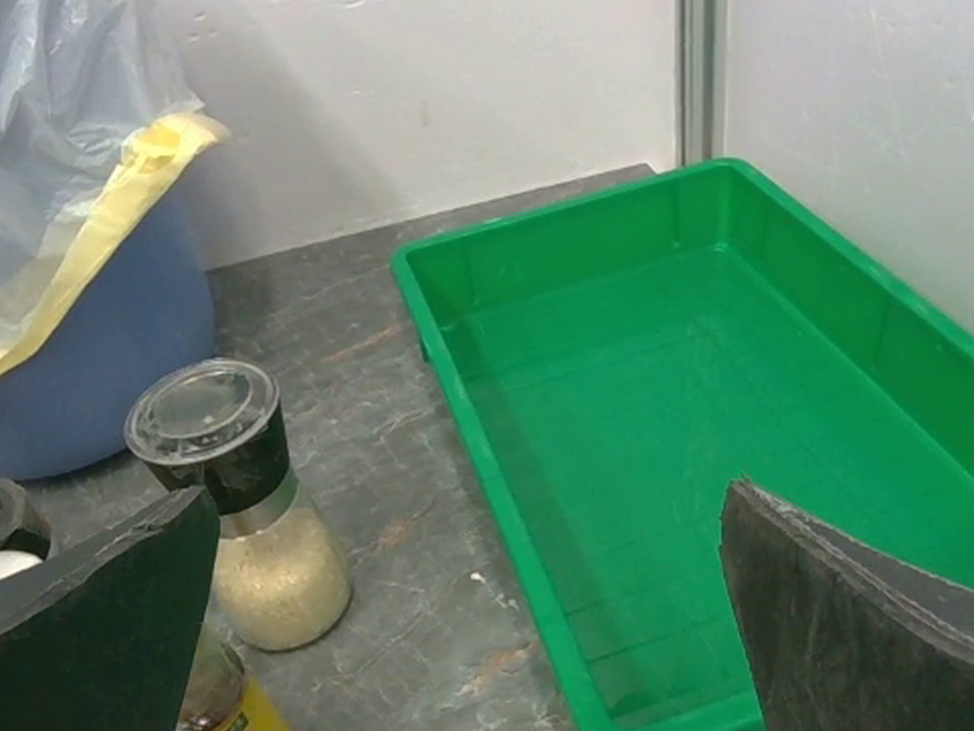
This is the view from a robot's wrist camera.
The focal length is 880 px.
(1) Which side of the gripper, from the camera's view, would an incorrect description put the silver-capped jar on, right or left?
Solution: right
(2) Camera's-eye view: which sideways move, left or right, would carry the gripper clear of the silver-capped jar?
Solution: right
